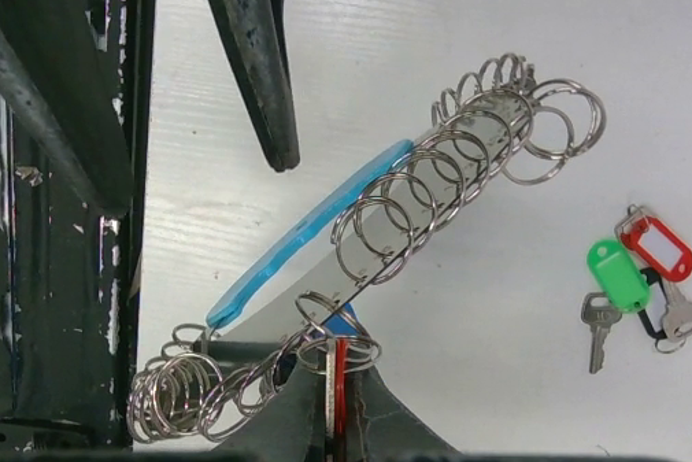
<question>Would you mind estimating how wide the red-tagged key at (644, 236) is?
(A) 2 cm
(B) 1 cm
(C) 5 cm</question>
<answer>(A) 2 cm</answer>
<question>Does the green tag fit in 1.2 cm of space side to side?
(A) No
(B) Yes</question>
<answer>(A) No</answer>
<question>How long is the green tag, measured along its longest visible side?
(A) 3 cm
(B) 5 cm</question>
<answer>(B) 5 cm</answer>
